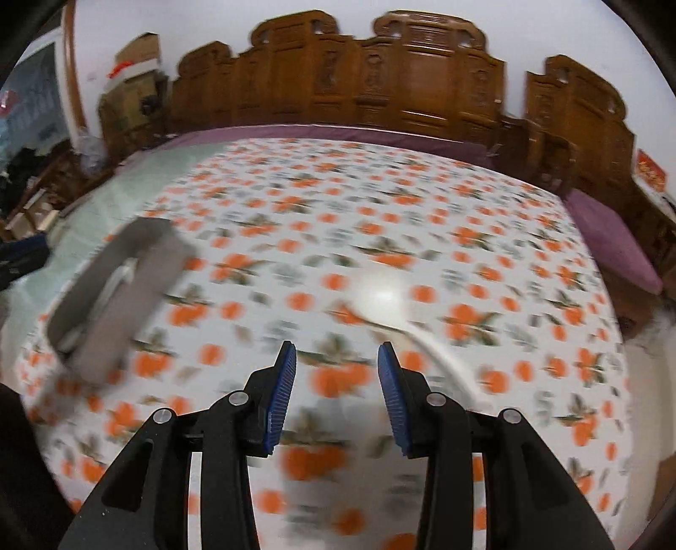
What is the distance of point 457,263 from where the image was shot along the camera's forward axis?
0.269 m

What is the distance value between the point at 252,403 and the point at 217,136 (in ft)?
4.904

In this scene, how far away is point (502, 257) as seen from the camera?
0.904 feet

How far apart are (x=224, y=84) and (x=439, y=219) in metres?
1.605

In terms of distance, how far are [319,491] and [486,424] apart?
13.0cm

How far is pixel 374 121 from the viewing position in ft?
3.323

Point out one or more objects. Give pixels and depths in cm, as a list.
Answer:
- tablecloth [422, 211]: 33.9 cm

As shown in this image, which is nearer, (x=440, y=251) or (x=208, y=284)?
(x=208, y=284)

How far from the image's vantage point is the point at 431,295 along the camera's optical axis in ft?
0.789

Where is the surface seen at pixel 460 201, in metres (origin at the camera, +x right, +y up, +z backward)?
(0.194, 0.132, -0.361)

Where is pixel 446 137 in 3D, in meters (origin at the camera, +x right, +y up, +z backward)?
(0.480, 0.647, -0.930)

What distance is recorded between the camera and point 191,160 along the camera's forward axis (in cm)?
55.9

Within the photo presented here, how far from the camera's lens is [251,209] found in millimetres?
355

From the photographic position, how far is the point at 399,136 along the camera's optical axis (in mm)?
919

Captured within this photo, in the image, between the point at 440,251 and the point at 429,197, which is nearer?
the point at 440,251

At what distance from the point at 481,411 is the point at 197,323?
0.263 metres

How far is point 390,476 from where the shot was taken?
138 mm
